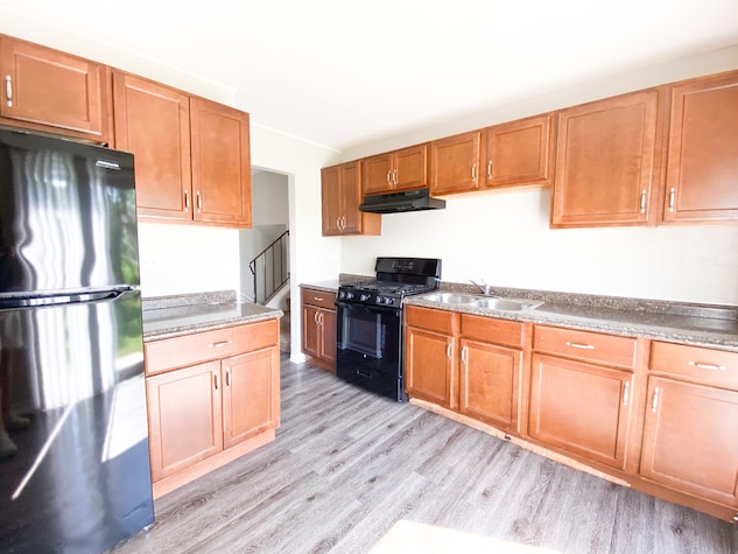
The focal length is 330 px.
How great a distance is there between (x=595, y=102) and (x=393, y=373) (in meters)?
2.47

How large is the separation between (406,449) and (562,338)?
1.26 metres

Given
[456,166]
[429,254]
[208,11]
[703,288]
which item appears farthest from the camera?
[429,254]

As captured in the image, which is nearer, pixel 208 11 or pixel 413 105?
pixel 208 11

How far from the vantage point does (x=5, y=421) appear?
1.19 m

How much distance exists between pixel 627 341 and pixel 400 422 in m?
1.62

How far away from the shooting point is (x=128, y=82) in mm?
1797

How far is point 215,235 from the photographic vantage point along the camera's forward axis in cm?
252

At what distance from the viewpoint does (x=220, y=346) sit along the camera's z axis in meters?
1.94

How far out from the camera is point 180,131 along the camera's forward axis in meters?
2.00

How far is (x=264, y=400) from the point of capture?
219 centimetres

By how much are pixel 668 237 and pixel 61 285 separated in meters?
3.29

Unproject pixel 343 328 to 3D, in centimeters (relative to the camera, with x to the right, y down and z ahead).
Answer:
(-26, 52, 330)

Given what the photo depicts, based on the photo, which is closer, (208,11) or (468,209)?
(208,11)

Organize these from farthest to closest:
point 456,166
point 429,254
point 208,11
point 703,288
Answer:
point 429,254 > point 456,166 > point 703,288 > point 208,11

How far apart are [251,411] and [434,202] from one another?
7.42ft

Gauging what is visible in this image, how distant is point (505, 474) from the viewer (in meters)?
2.01

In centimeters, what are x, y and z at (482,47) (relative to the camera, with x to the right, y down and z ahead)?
(67, -137, 196)

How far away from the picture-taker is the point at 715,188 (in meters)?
1.77

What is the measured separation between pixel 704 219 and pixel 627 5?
3.89ft

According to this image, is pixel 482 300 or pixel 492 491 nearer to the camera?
pixel 492 491

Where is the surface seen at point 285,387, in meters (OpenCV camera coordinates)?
(-0.81, 1.07, 3.17)

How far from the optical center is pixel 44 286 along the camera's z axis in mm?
1236
